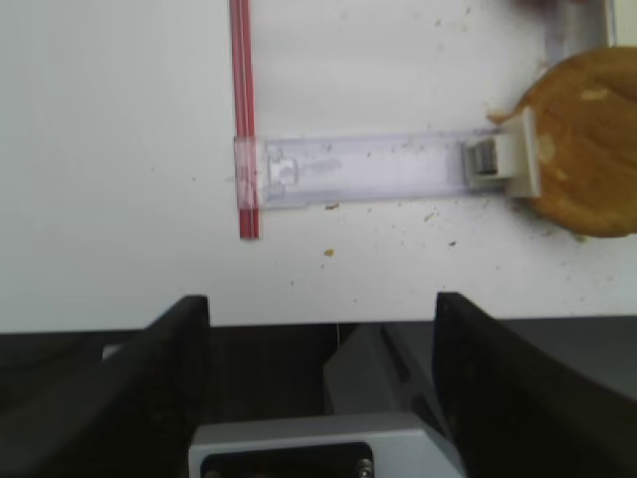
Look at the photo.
Tell me how far into the scene pixel (x=547, y=409) sits, measured from the camera. Answer: Estimated at 6.8 centimeters.
How far do you reckon pixel (x=133, y=59) is from pixel (x=547, y=409)? Answer: Somewhere around 25.8 centimeters.
For pixel (x=176, y=325) and pixel (x=205, y=458), which is farther from the camera? Answer: The more distant is pixel (x=205, y=458).
Quick one: depth of pixel (x=133, y=59)? Answer: Estimated at 26.2 centimeters.
Pixel (x=81, y=66) is how far from the camera? Answer: 26.2 centimeters.
Now find how far pixel (x=98, y=117) is from pixel (x=176, y=325). Answer: My estimate is 19.9 centimeters.
For this photo, is pixel (x=98, y=117) or pixel (x=260, y=332) closer to the camera? Answer: Pixel (x=98, y=117) is the nearer one.
